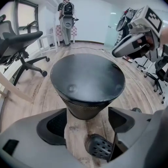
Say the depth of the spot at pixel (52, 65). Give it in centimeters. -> 60.8 cm from the camera.
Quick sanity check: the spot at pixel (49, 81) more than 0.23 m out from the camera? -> Yes
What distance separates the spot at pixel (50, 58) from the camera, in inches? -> Maybe 30.1 in.
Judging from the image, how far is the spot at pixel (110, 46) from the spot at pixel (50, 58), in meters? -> Estimated: 3.032 m.
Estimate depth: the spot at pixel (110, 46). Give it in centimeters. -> Estimated at 218.6 cm.
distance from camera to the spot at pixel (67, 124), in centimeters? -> Roughly 23.8 cm from the viewpoint.
